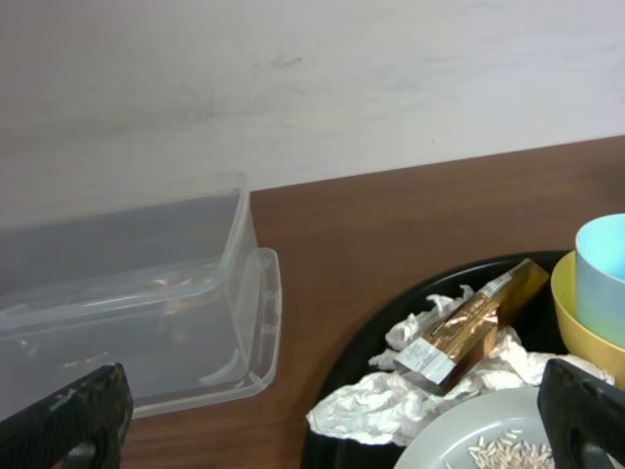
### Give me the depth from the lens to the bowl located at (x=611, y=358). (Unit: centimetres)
23.4 centimetres.

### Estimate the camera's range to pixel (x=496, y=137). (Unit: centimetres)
58.0 centimetres.

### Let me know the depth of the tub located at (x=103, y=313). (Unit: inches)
10.1 inches.

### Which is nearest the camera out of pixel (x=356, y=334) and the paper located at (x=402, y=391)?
The paper located at (x=402, y=391).

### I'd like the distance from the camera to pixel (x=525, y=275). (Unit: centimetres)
29.9 centimetres.

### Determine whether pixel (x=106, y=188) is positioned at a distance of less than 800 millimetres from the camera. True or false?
True.

